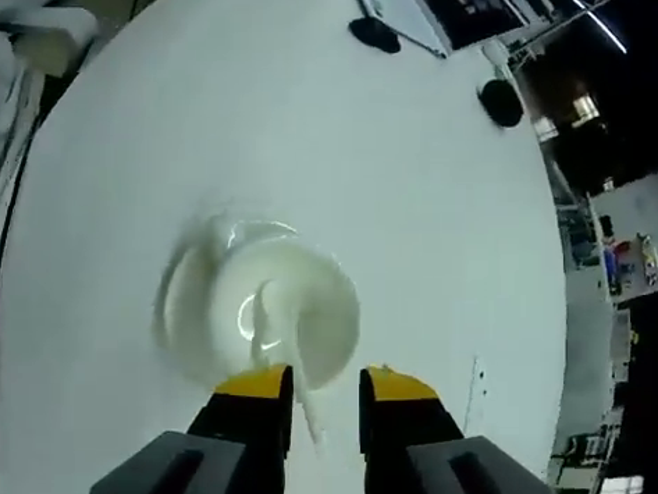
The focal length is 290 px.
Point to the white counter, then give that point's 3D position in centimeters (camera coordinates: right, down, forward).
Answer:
[292, 103], at (-3.9, -15.5, 29.0)

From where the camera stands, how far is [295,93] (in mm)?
295

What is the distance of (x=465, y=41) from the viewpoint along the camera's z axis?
49.9cm

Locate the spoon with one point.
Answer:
(302,379)

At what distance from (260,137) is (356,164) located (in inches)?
4.45

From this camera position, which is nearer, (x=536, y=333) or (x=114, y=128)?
(x=114, y=128)

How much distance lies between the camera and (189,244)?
20.9cm

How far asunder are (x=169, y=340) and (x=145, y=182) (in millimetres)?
123

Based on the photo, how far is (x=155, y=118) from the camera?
0.21 m

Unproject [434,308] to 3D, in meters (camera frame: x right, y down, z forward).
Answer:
(0.129, 0.076, 0.339)

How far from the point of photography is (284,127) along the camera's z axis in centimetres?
27.8

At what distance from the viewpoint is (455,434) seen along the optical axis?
6.5 centimetres

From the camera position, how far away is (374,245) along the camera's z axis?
1.009 ft

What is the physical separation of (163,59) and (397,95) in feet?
1.09

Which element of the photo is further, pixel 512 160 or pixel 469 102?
pixel 512 160

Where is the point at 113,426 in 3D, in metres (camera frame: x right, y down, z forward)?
(-0.158, 0.137, 0.142)

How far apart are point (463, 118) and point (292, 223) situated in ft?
1.53

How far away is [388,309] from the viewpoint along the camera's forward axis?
300 millimetres

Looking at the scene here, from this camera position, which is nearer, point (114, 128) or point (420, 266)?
point (114, 128)

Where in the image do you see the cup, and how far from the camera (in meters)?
(287, 313), 0.187 meters
